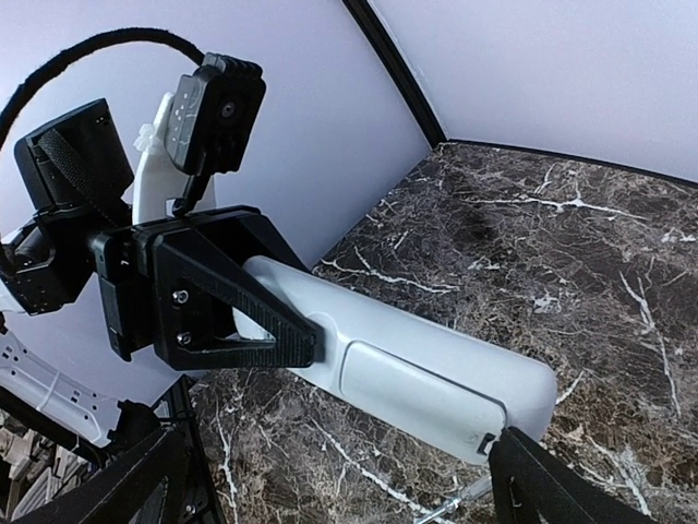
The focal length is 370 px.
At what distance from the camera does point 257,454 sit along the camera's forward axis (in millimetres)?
444

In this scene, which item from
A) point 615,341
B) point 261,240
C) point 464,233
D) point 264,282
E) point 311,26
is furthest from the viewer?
point 311,26

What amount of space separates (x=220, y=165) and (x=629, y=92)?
490 millimetres

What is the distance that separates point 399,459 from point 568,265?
285mm

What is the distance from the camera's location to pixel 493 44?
468 mm

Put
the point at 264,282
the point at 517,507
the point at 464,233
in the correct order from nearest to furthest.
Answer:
1. the point at 517,507
2. the point at 264,282
3. the point at 464,233

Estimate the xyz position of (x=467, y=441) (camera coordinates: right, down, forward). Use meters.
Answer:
(0.042, 0.058, 0.107)

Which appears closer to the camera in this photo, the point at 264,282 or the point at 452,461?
the point at 264,282

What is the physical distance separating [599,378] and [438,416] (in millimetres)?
272

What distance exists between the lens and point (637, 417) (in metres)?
0.231

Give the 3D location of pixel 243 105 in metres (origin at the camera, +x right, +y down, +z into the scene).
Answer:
(-0.042, -0.069, 0.151)

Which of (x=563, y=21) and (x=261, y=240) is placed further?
(x=563, y=21)

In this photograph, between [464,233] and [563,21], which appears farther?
[464,233]

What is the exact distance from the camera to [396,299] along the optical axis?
19.86 inches

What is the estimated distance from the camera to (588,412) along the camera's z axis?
264 mm

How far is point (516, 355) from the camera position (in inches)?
4.39

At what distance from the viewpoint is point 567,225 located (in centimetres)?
41.2

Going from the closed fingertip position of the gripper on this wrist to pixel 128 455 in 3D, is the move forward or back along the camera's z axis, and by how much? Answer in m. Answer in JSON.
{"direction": "back", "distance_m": 0.021}

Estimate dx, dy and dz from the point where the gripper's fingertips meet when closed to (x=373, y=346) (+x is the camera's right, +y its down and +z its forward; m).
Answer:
(0.012, -0.023, 0.033)

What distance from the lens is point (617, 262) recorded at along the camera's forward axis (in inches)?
13.24

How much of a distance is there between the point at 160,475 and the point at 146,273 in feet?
0.316

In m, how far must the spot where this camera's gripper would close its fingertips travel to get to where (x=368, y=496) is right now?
0.302

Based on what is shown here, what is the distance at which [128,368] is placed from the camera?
2.055ft

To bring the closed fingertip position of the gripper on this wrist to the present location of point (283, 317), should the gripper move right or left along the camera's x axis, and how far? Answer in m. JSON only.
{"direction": "left", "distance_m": 0.021}

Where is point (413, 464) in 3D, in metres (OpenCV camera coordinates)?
(0.075, 0.200, 0.330)

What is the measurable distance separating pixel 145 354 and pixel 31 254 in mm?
492

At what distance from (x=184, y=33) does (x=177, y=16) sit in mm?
33
